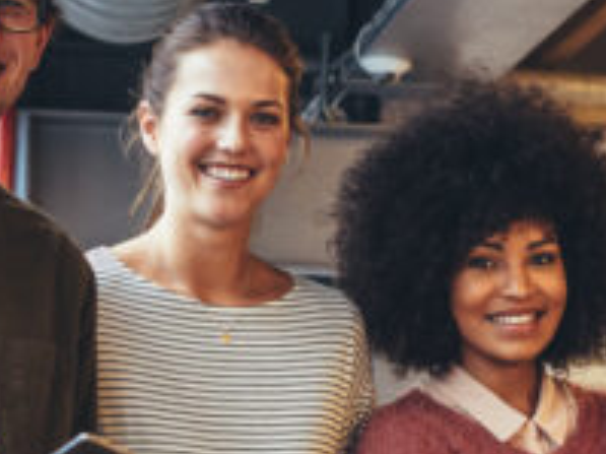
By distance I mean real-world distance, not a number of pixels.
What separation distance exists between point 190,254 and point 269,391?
0.20 meters

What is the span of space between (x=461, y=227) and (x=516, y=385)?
24cm

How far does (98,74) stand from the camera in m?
7.49

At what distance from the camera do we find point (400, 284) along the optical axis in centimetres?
270

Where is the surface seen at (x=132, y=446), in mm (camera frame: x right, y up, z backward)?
(-205, -267, -2377)

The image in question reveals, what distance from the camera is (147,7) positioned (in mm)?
4443

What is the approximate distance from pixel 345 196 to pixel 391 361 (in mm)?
301

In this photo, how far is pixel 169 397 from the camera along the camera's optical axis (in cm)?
239

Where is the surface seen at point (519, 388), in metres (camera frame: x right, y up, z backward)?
(0.28, -0.21, -2.47)

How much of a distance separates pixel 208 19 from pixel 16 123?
4.98 metres

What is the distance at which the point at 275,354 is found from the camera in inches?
95.9

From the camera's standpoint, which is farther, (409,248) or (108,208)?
(108,208)

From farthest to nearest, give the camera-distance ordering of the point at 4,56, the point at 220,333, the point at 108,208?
the point at 108,208 > the point at 220,333 > the point at 4,56

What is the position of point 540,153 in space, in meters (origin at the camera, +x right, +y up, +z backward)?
(0.33, 0.10, -2.70)

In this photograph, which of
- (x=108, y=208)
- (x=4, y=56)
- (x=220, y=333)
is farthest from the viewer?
(x=108, y=208)

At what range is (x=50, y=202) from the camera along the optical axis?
25.6ft

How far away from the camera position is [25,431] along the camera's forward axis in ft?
6.72

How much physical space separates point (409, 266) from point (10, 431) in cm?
82

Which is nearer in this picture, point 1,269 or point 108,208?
point 1,269

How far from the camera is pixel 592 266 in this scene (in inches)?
107

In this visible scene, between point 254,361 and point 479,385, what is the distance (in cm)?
29

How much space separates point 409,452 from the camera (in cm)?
234
